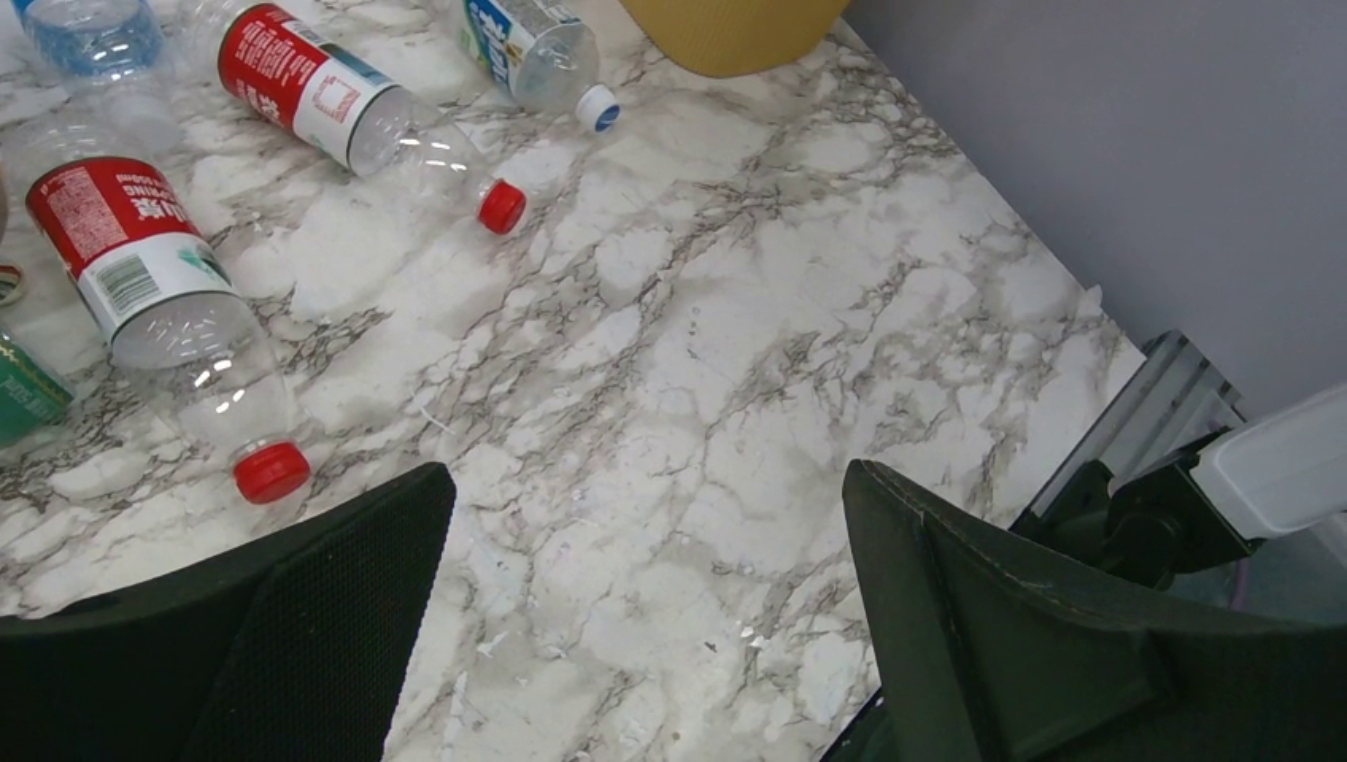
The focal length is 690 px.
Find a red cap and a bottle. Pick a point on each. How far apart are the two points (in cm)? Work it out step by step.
Red cap: at (274, 472), depth ≈ 33.3 cm
Bottle: at (194, 357), depth ≈ 33.6 cm
Gap across the image ≈ 6.9 cm
Depth gap = 33.6 - 33.3 = 0.3 cm
Total distance = √(gap across the image² + depth gap²) = √(6.9² + 0.3²) = 6.9 cm
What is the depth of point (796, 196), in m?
0.585
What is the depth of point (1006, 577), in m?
0.085
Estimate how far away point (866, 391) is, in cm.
53.0
